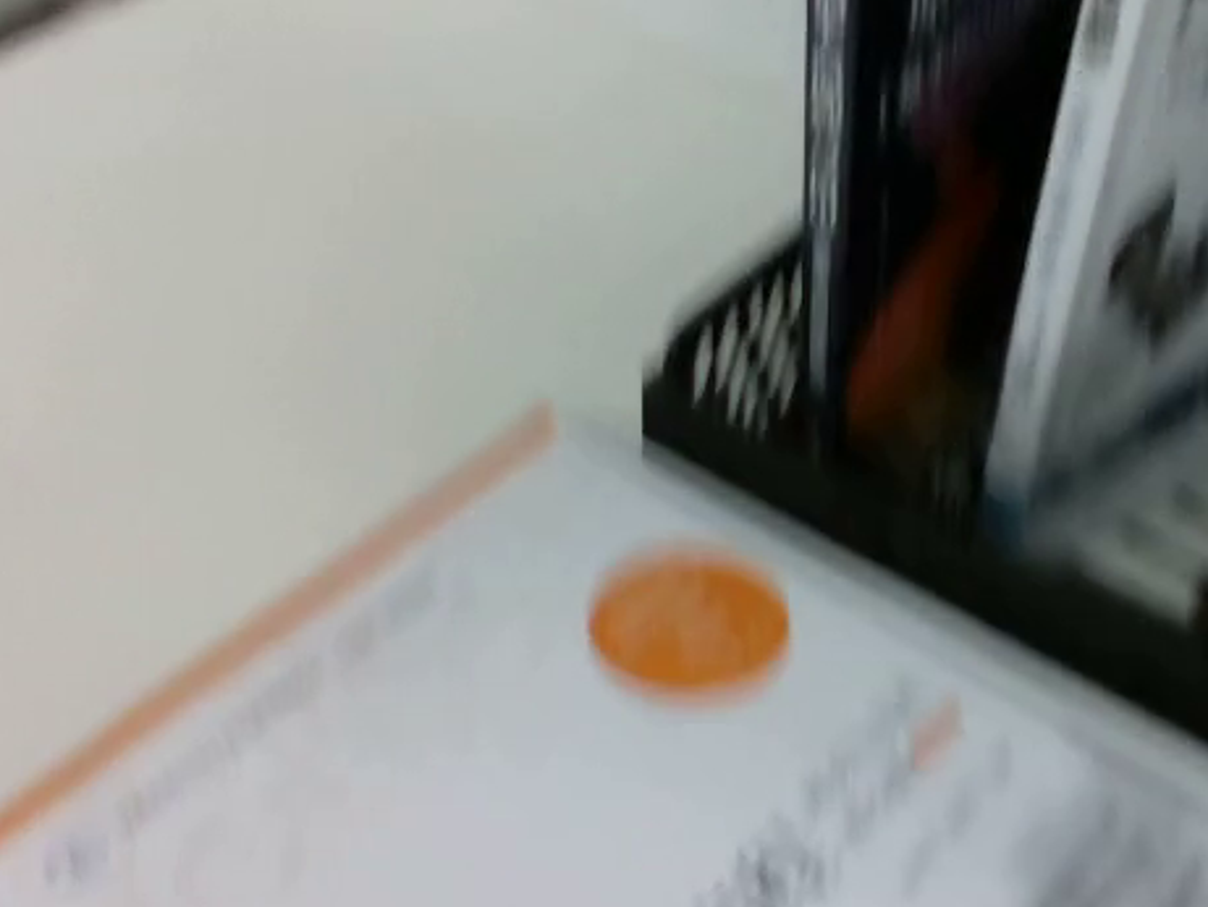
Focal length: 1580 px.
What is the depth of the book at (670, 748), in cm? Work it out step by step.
Actual size: about 26.2 cm
Endpoints: (85, 748), (1204, 748)
Size in the image = 1204 - 85 = 1119 px
Depth = focal length * actual size / size in the image = 1580 * 26.2 / 1119 = 37.0 cm
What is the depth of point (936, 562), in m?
0.412
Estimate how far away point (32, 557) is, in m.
0.482
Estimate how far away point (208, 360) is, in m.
0.541
